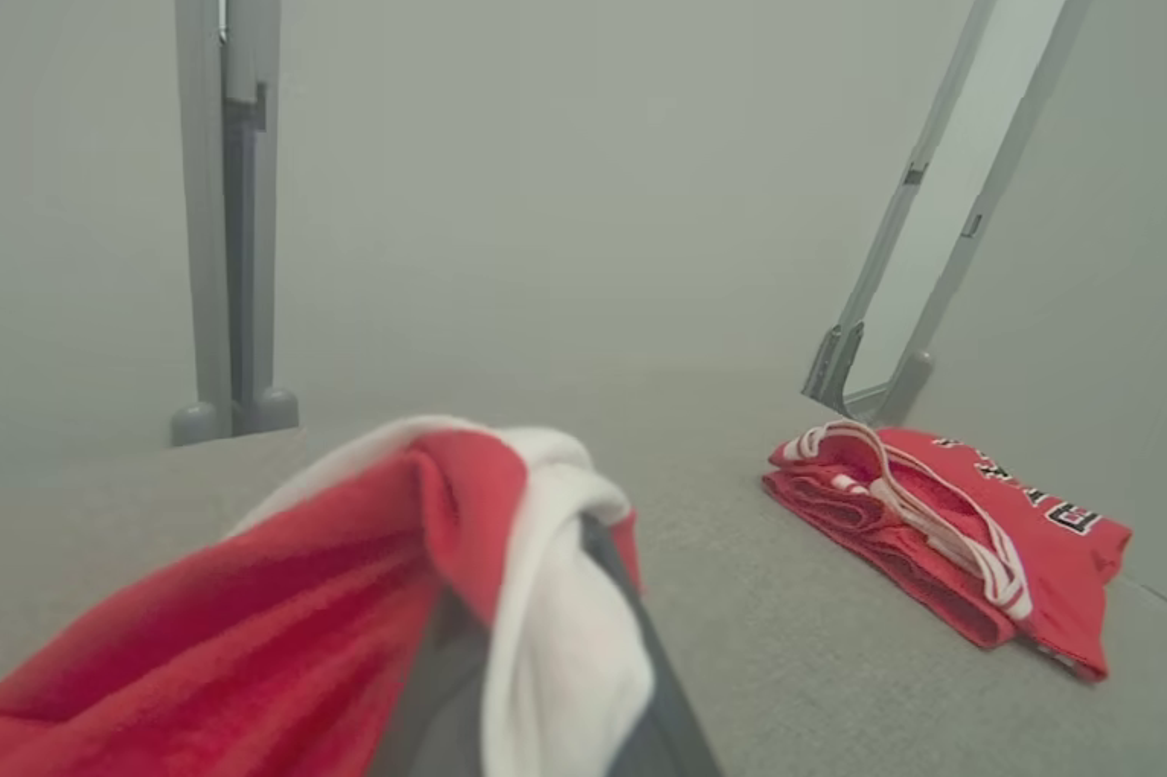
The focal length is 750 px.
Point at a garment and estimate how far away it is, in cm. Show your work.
Position in the image: (1027, 547)
Edge pixels: (782, 446), (1103, 611)
Apparent size = √((1103 − 782)² + (611 − 446)²) = 361 px
True size ≈ 19.1 cm
Distance = focal length × true size / apparent size = 750 × 19.1 / 361 = 39.7 cm
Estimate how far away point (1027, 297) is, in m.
1.015
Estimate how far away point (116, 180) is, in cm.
53.5
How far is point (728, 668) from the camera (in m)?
0.316
